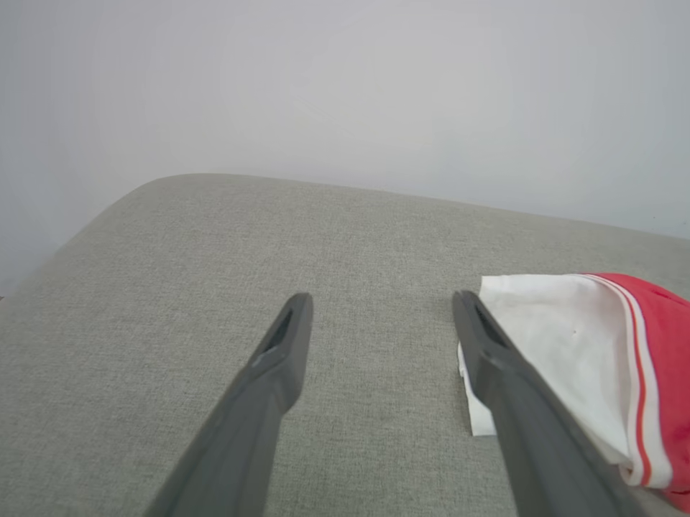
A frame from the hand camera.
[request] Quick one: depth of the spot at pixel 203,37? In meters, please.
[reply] Looks like 0.504m.
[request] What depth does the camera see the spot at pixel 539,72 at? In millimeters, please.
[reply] The depth is 478mm.
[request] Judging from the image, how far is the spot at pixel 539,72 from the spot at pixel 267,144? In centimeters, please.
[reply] Best guess: 43.6cm.
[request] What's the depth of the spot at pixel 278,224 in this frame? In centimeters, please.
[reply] Depth: 37.4cm.
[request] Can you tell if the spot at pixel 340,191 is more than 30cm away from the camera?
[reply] yes
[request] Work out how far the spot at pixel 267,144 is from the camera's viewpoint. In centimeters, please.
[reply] Roughly 59.8cm from the viewpoint.
